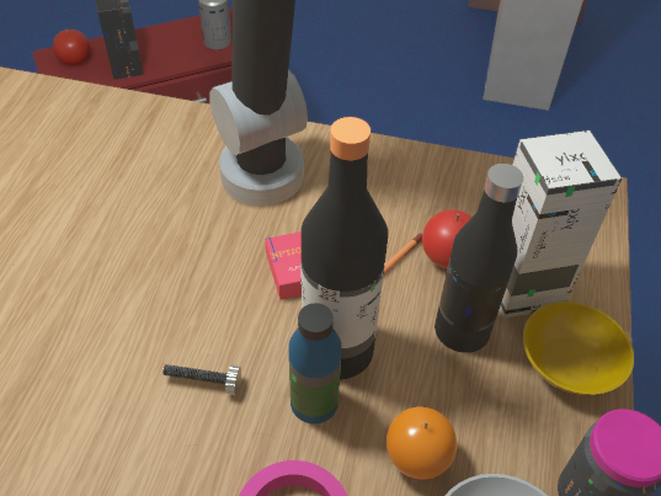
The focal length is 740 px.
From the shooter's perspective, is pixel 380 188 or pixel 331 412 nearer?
pixel 331 412

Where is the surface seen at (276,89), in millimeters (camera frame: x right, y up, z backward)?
(-58, 171, -799)

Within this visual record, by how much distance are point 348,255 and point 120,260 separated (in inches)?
13.88

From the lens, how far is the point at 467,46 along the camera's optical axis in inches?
104.00

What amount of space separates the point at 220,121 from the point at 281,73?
0.377ft

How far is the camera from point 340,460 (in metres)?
0.705

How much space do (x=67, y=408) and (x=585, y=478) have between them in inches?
19.16

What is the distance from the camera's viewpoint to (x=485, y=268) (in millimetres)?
680

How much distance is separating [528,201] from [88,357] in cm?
47.2

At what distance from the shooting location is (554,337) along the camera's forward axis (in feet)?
2.610

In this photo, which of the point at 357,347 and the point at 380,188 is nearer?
the point at 357,347

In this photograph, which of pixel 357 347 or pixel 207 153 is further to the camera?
pixel 207 153

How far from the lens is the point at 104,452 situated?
0.705 meters

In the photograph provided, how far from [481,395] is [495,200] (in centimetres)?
22.6

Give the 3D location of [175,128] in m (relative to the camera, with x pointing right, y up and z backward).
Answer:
(-0.211, 0.162, -1.005)

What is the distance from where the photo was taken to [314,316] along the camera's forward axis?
2.073 feet

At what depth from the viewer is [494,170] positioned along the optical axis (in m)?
0.633

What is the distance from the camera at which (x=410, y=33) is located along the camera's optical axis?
105.63 inches

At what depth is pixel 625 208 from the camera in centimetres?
92.8

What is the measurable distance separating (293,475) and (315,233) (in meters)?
0.225

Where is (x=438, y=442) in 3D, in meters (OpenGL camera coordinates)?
(0.096, -0.172, -0.660)
